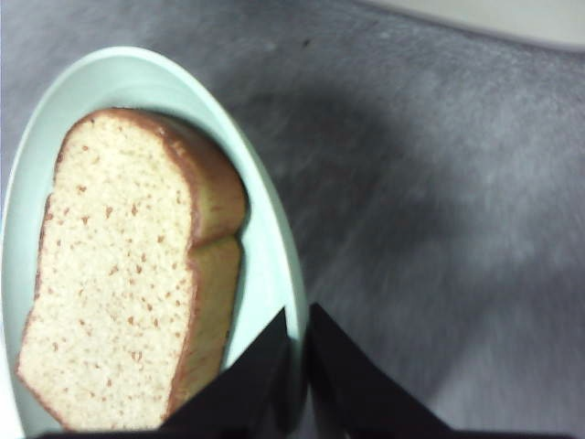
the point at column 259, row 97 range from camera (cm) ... 22.3
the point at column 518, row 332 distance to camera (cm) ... 15.3
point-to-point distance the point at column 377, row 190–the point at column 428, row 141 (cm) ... 3.0
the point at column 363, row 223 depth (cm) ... 18.2
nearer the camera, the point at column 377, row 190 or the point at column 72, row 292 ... point at column 72, row 292
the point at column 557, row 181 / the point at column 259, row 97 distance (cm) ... 14.6
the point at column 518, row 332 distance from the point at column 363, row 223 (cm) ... 7.2
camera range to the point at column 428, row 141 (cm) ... 17.8
